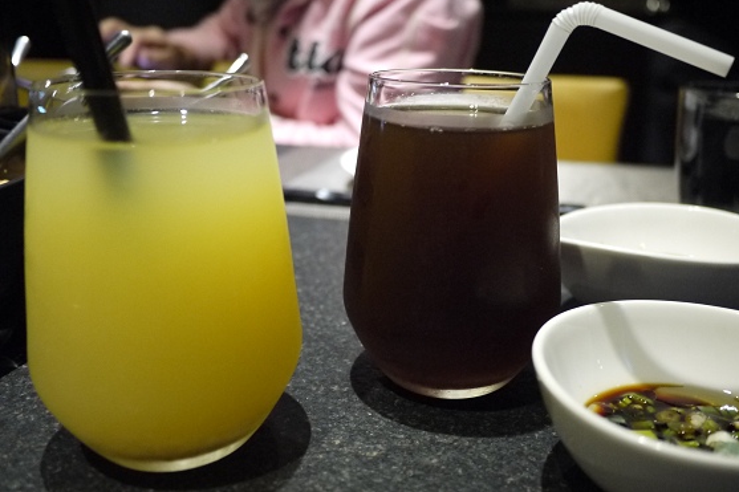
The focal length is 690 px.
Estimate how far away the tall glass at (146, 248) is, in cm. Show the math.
Edge pixels: (163, 72), (163, 472)
Real size ~ 12.3 cm
Size in the image = 472 - 72 = 400 px
Distance = focal length * real size / size in the image = 690 * 12.3 / 400 = 21.2 cm
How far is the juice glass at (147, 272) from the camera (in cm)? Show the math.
Edge pixels: (162, 72), (162, 471)
Real size ~ 12.3 cm
Size in the image = 471 - 72 = 399 px
Distance = focal length * real size / size in the image = 690 * 12.3 / 399 = 21.3 cm
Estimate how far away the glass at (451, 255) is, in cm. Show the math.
Edge pixels: (464, 70), (449, 400)
Real size ~ 12.2 cm
Size in the image = sqrt((464 - 449)**2 + (400 - 70)**2) = 330 px
Distance = focal length * real size / size in the image = 690 * 12.2 / 330 = 25.5 cm
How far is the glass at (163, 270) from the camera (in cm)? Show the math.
Edge pixels: (163, 71), (163, 471)
Real size ~ 12.3 cm
Size in the image = 471 - 71 = 400 px
Distance = focal length * real size / size in the image = 690 * 12.3 / 400 = 21.2 cm
